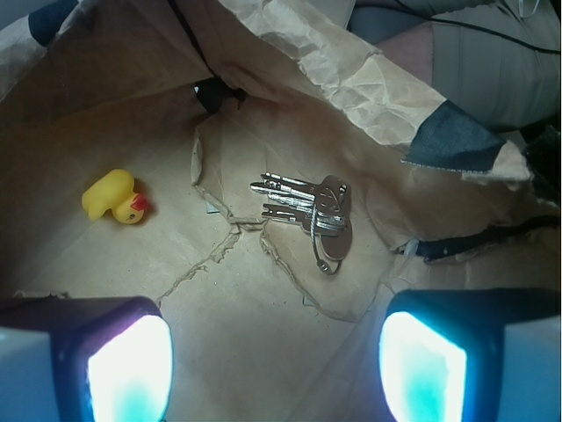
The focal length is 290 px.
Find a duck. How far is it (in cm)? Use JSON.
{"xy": [114, 193], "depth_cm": 15.1}
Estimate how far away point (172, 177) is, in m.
0.179
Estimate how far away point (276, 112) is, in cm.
17.8
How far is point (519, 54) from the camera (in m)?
0.334
